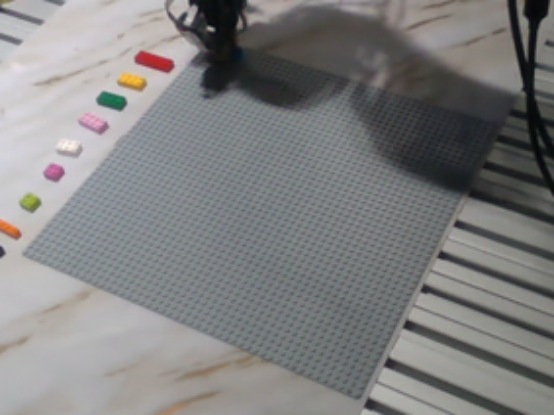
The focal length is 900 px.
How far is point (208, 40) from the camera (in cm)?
104.7
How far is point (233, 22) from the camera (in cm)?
110.1
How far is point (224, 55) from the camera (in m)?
1.101
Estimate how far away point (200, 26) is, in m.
1.020
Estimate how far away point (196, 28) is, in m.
1.013
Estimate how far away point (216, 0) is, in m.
1.029
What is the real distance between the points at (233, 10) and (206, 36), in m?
0.058
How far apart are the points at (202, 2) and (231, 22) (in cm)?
9.0
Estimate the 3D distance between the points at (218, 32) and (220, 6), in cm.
4.0
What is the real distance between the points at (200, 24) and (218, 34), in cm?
4.9
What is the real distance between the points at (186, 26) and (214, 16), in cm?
4.6
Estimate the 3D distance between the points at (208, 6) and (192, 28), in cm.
3.3
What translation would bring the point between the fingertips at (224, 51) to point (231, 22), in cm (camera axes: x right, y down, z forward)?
1.2, -3.2, -2.5
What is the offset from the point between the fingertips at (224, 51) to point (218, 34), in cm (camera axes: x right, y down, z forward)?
-0.2, -1.3, -5.7
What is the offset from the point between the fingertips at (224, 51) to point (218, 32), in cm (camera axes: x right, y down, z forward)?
-0.1, -1.5, -5.9
